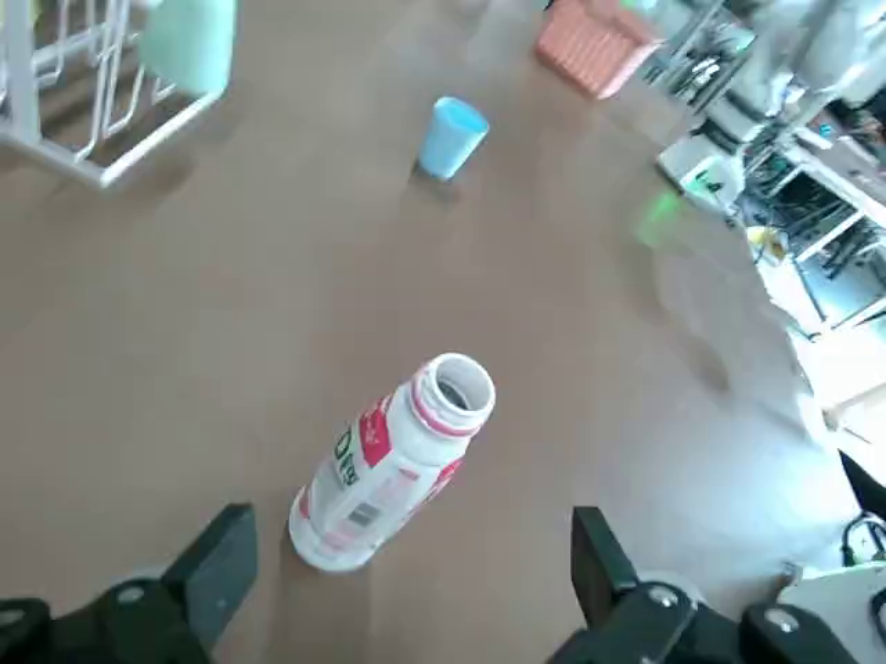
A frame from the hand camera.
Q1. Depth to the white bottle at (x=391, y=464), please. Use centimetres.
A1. 26.8 centimetres.

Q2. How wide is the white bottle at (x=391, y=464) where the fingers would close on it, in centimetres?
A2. 5.9 centimetres.

